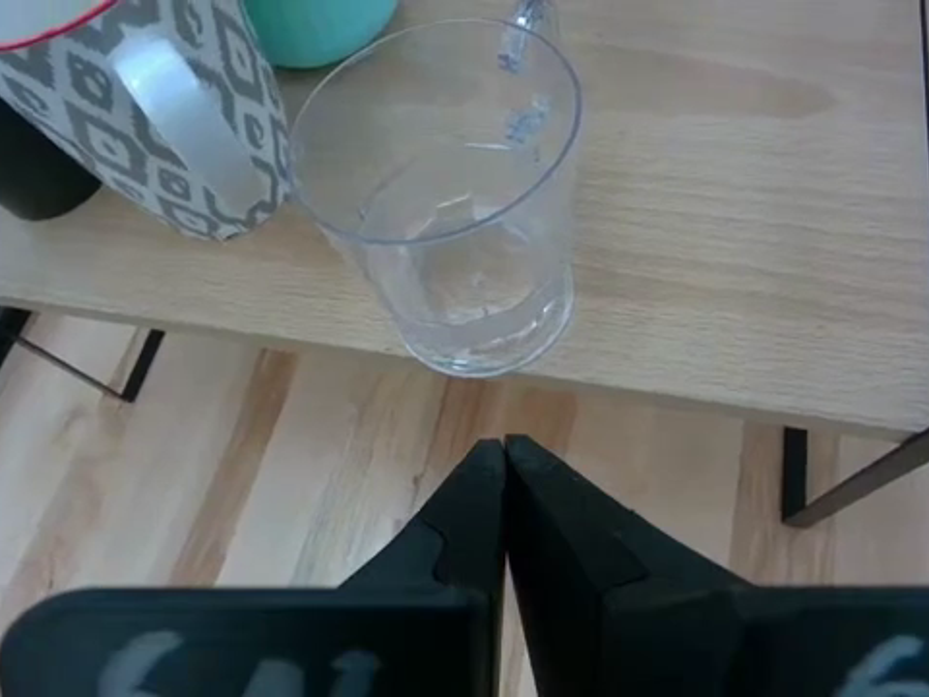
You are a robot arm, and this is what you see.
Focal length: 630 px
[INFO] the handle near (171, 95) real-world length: 6.9 centimeters
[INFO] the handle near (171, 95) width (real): 1.7 centimeters
